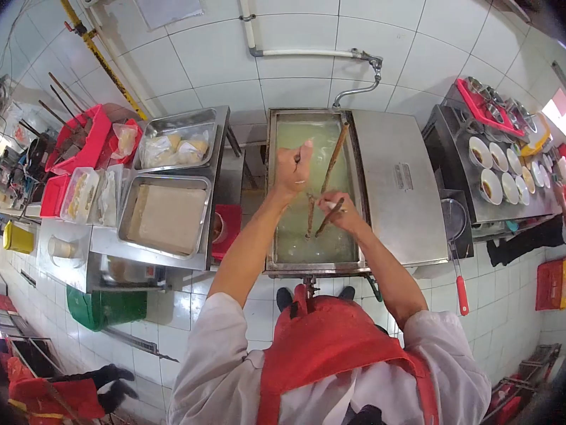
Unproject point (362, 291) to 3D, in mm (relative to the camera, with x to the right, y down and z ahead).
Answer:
(536, 534, 1332)

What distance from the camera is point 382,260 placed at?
1.354 ft

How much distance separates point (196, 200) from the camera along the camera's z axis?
0.697 metres

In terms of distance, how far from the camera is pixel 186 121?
767mm

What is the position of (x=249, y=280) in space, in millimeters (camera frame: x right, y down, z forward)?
(-61, 126, 383)

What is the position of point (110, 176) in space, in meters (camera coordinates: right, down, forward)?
(-0.671, -0.136, 0.640)

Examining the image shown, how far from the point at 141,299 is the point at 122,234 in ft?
2.957

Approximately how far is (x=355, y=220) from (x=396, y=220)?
26.0 cm

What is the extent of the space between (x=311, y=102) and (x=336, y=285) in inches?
43.68

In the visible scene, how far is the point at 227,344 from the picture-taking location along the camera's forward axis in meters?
0.259

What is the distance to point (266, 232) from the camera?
1.315 feet

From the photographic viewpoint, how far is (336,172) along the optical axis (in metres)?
0.756

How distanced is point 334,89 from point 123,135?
3.090 feet

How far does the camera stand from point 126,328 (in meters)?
1.249

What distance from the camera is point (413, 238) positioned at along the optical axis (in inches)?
24.34

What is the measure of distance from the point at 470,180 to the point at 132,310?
2091mm

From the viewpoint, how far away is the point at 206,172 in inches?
28.03

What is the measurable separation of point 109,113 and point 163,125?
399mm
